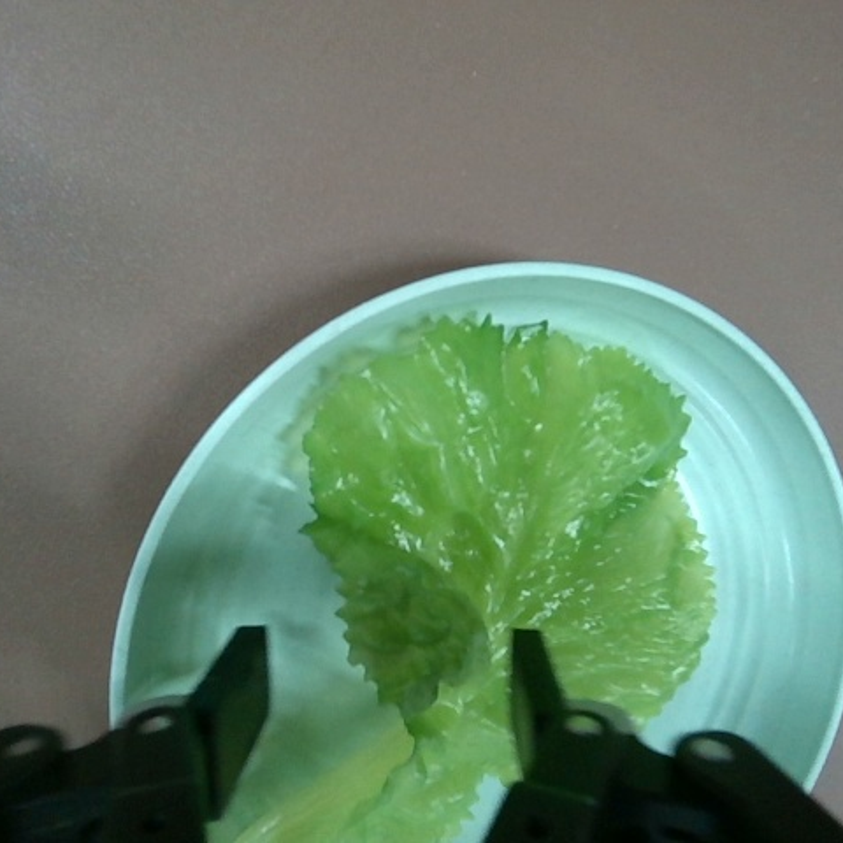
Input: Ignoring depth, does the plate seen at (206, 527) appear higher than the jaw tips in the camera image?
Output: yes
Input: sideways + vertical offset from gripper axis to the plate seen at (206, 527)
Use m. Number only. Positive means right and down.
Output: -0.040, -0.041
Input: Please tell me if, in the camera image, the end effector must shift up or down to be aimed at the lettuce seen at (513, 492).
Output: up
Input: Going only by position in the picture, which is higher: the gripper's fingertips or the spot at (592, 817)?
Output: the gripper's fingertips
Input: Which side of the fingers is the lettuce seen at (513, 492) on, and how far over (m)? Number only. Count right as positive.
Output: +0.030
